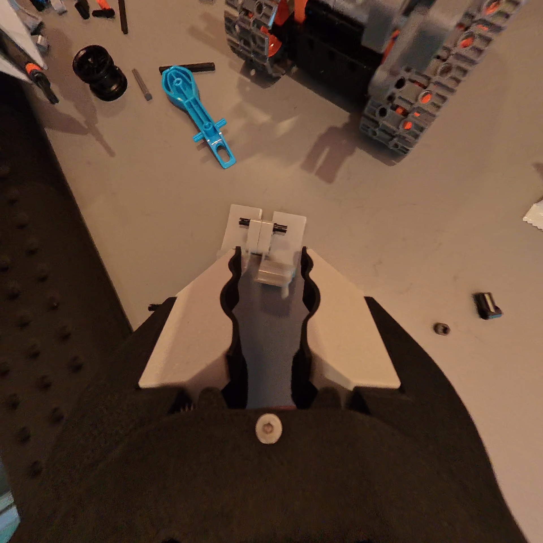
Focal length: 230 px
foreground pick, the spot at pixel (273, 394) vs the spot at pixel (148, 92):
spot at pixel (273, 394)
farther from lens, the spot at pixel (454, 300) or the spot at pixel (464, 45):
spot at pixel (454, 300)
the spot at pixel (273, 394) to the spot at pixel (148, 92) straight line (cm):
25.8
spatial distance the spot at pixel (454, 300) to the spot at pixel (259, 221) (cm):
13.6
the spot at pixel (199, 138) ↔ the spot at pixel (53, 370) distance (cm):
18.2
the spot at pixel (259, 221) camera depth (cm):
15.2
the spot at pixel (53, 370) z-depth (cm):
14.3
